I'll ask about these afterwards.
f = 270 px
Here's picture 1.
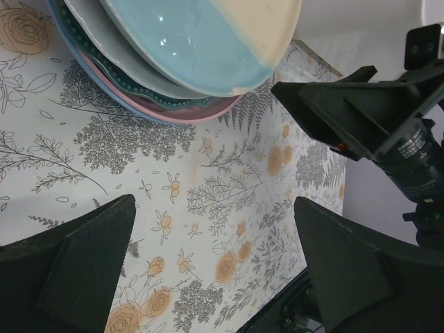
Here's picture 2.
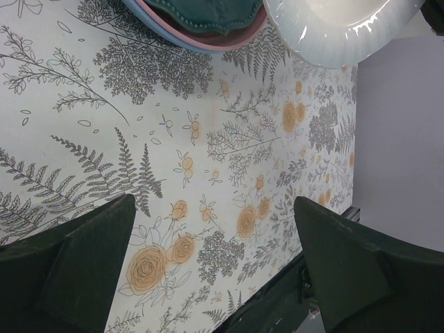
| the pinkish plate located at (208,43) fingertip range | 13.5 cm |
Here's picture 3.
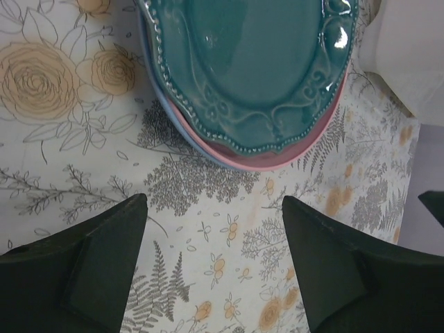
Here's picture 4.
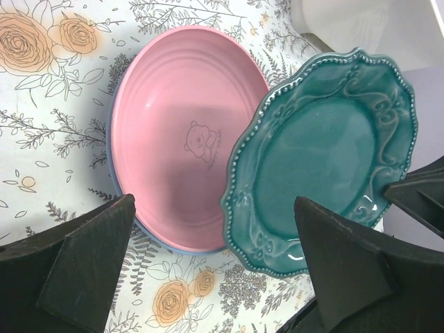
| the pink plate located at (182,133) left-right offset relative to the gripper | left: 3.1 cm |
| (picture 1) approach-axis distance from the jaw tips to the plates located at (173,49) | 7.8 cm |
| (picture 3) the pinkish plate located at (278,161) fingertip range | 9.2 cm |
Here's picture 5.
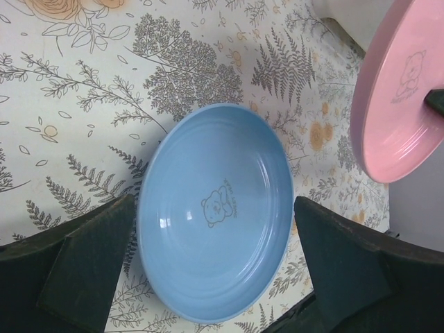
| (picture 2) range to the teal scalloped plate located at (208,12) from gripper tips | 15.4 cm |
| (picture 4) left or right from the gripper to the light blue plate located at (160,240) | left |
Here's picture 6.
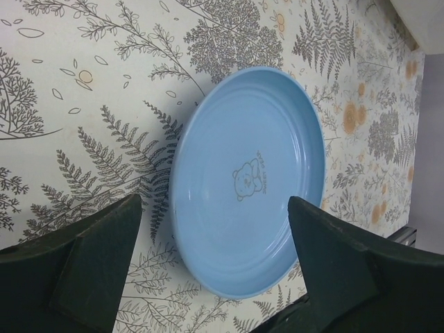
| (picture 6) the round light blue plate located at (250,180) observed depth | 25.6 cm |
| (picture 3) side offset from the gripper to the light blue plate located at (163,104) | left: 2.9 cm |
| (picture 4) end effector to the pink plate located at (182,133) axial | 10.3 cm |
